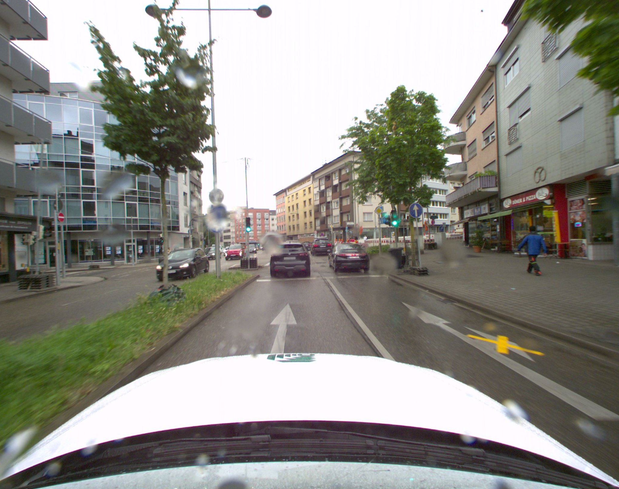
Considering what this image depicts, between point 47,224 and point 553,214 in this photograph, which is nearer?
point 47,224

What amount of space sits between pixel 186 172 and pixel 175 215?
30960 mm

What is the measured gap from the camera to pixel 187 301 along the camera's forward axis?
6258mm

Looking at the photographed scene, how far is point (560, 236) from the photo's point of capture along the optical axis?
15.3 m

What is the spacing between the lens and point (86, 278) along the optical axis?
54.7 feet

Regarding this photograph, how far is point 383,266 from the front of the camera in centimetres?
1660

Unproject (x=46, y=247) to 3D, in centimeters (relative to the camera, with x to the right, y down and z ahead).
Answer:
(-2568, 25, 2655)

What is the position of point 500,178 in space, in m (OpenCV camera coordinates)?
(12.62, -4.33, 20.50)

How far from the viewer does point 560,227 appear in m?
15.3

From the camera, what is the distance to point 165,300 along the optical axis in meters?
5.91

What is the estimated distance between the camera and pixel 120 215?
94.8 feet

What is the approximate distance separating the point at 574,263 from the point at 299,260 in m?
11.1

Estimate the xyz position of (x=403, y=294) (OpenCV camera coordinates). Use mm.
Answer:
(2629, 1414, 8562)

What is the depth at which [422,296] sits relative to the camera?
843 cm

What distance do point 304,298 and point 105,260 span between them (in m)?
29.6

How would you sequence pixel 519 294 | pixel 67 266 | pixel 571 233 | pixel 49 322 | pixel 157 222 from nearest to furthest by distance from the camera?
pixel 49 322 → pixel 519 294 → pixel 571 233 → pixel 67 266 → pixel 157 222

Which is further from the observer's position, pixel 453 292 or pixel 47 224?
pixel 47 224

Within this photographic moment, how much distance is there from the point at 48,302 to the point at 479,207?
28.1 metres

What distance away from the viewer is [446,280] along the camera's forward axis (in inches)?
415

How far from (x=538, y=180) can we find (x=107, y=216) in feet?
113

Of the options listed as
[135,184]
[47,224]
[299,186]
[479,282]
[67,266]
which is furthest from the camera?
[299,186]

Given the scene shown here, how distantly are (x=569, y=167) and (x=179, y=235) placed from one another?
123 ft

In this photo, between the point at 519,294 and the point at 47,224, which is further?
the point at 47,224
